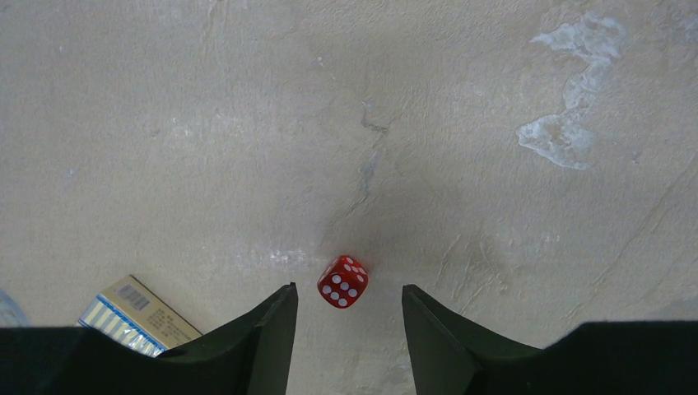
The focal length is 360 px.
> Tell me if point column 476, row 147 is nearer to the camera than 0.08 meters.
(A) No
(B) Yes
A
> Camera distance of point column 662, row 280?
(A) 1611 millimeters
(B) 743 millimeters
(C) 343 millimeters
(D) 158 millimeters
D
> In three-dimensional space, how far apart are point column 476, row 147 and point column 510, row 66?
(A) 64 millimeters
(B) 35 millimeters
B
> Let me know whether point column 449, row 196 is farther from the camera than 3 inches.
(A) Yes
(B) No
A
